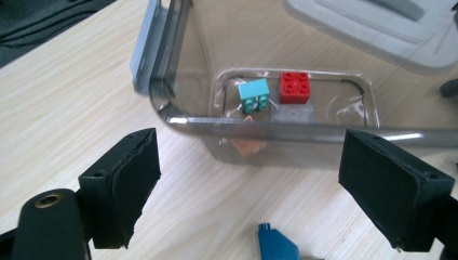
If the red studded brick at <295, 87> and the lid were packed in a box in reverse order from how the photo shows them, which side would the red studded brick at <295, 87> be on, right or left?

Right.

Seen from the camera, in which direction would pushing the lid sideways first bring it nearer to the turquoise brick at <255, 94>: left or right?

Left.

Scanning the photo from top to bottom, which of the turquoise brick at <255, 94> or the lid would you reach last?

The turquoise brick.

